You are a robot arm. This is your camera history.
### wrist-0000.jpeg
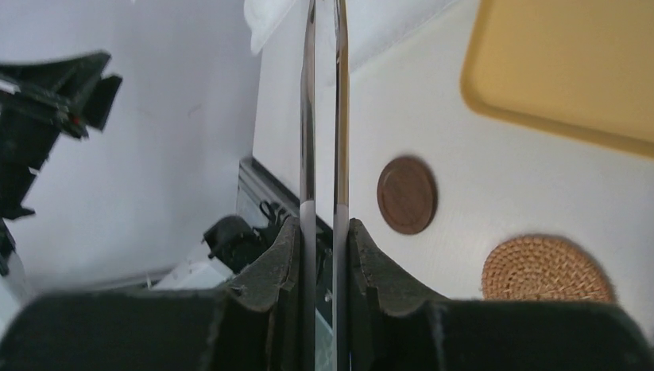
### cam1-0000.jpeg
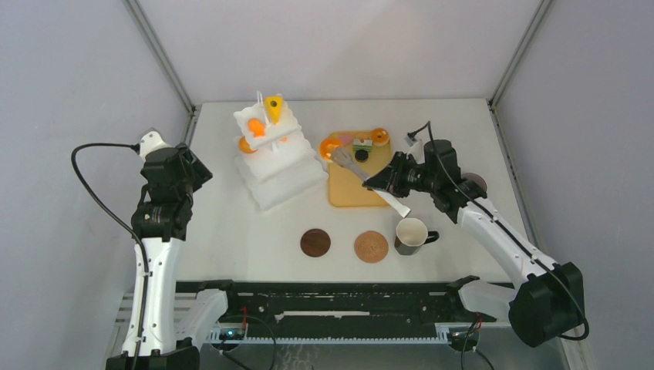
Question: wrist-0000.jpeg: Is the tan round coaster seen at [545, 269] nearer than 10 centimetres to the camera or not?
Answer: no

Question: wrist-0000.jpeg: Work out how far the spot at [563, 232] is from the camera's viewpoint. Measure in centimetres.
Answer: 25.9 centimetres

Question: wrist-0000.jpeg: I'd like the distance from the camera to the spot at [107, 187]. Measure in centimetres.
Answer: 72.1 centimetres

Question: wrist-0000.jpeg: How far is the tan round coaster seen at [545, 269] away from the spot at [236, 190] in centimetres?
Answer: 74.2 centimetres

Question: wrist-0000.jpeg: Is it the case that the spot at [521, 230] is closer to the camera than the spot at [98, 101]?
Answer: yes

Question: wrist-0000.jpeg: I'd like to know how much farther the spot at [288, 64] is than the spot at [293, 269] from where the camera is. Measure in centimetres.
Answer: 52.5 centimetres

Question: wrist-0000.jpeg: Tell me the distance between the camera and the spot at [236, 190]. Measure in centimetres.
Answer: 88.6 centimetres

